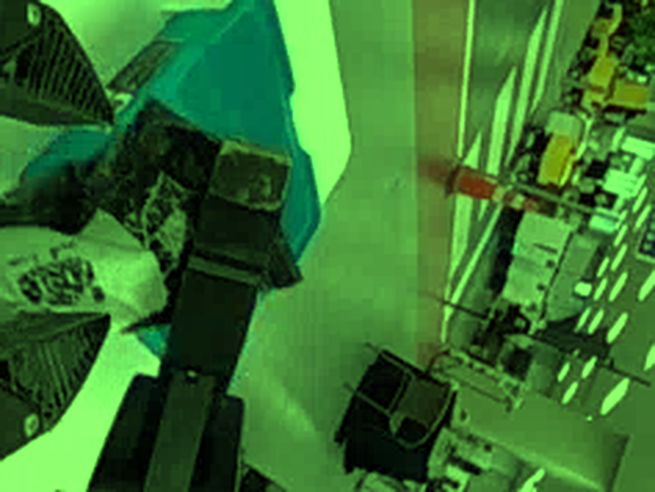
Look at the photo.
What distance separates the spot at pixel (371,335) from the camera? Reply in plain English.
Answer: The spot at pixel (371,335) sits about 4.71 m away.
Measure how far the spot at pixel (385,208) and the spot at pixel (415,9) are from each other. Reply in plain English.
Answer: Roughly 1.29 m.
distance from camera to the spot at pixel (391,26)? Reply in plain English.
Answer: 2.90 m or so.
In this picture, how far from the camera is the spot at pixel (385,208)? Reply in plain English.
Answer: It's roughly 3.91 m from the lens.
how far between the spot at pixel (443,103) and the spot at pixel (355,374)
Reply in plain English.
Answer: My estimate is 2.14 m.
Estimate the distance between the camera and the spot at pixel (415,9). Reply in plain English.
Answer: The camera is 3.07 m from the spot at pixel (415,9).
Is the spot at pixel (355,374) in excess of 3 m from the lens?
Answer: Yes
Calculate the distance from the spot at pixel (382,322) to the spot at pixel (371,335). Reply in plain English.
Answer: Just about 0.19 m.
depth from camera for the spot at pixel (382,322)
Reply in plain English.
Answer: About 4.84 m.
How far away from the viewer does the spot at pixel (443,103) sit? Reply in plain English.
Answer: The depth is 4.17 m.
